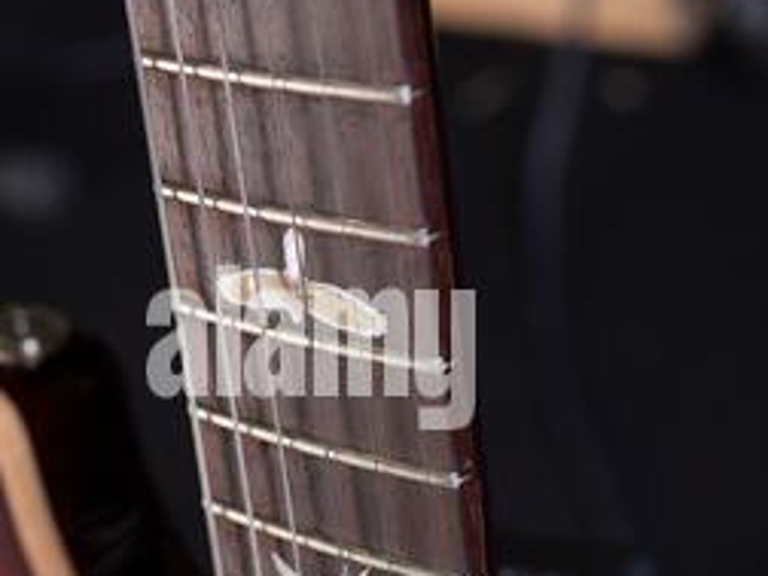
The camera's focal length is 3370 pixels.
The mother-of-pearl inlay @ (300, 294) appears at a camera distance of 62.2 centimeters.
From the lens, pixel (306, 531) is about 65.5 centimeters away.
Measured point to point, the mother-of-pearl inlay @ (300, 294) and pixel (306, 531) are 5.7 centimeters apart.
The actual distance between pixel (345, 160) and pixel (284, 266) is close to 3.5 centimeters.
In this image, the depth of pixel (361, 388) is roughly 62.0 centimeters.
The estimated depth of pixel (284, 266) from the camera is 62.1 centimeters.
